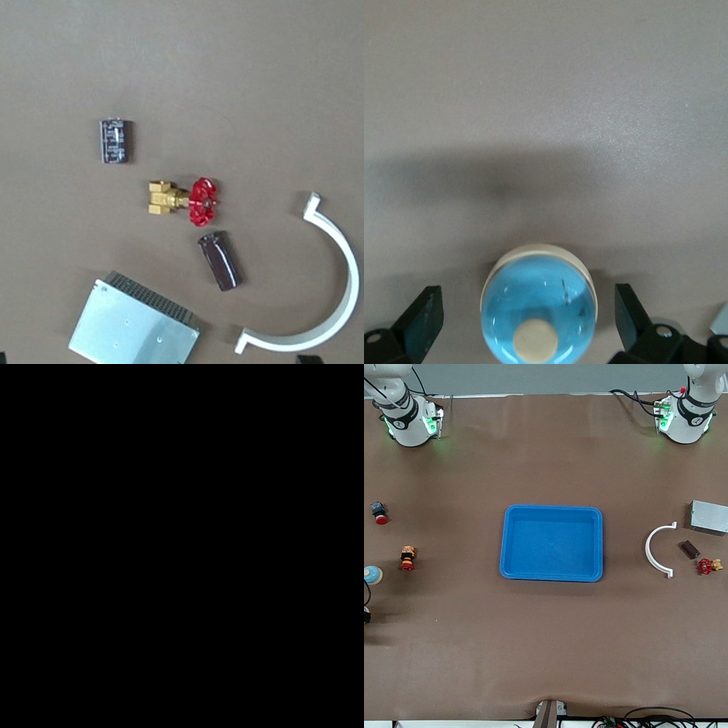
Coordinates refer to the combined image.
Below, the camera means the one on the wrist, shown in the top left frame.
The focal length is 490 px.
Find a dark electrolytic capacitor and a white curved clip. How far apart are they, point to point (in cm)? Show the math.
Dark electrolytic capacitor: at (216, 261), depth ≈ 53.4 cm
White curved clip: at (353, 284), depth ≈ 50.8 cm
Offset across the image ≈ 14.3 cm
Depth offset = 53.4 - 50.8 = 2.6 cm
Straight-line distance = sqrt(offset across the image^2 + depth offset^2) = sqrt(14.3^2 + 2.6^2) = 14.5 cm
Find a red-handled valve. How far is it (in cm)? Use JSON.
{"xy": [185, 199], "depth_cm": 52.6}
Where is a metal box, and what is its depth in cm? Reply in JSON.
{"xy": [135, 337], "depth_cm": 55.4}
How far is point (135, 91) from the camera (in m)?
0.539
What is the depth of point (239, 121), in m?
0.523
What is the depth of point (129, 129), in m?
0.549
